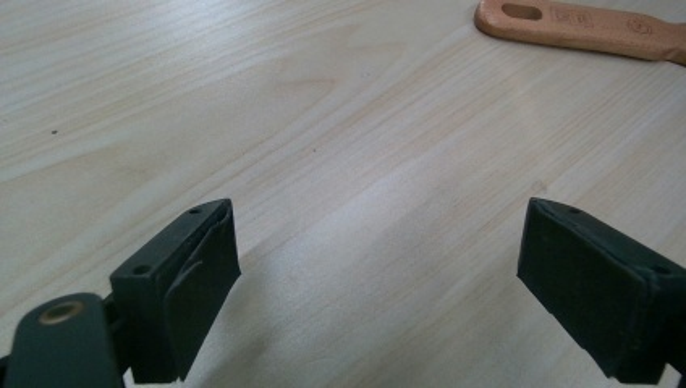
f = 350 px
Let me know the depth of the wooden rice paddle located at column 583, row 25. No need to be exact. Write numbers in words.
Seventeen centimetres

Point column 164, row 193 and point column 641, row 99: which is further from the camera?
Point column 641, row 99

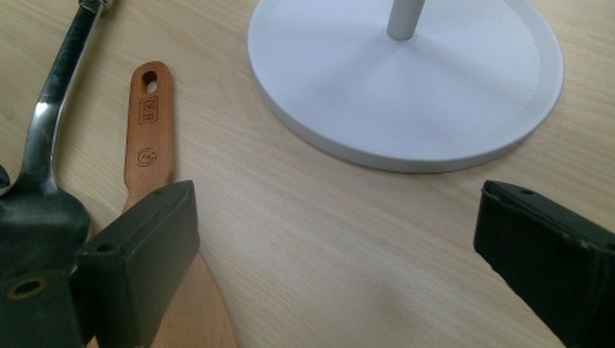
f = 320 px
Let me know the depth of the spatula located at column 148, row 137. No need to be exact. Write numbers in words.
Seventeen centimetres

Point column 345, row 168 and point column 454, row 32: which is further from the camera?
Point column 454, row 32

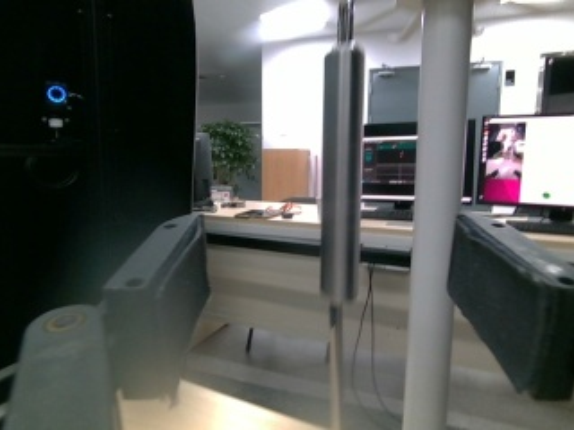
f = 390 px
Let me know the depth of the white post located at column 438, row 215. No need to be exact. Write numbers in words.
Sixteen centimetres

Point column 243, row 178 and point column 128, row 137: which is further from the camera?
Point column 243, row 178

